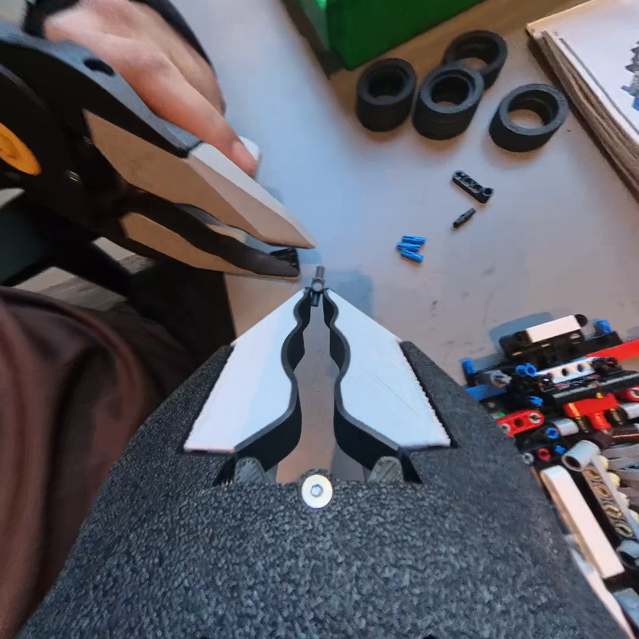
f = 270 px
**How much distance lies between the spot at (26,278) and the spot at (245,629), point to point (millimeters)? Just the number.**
427

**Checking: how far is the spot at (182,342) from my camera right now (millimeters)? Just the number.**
304

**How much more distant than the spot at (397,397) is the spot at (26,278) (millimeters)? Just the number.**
228

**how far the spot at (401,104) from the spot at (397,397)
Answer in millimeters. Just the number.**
217

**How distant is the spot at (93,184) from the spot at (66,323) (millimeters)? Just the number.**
179

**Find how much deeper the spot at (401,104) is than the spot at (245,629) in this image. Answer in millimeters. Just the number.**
158

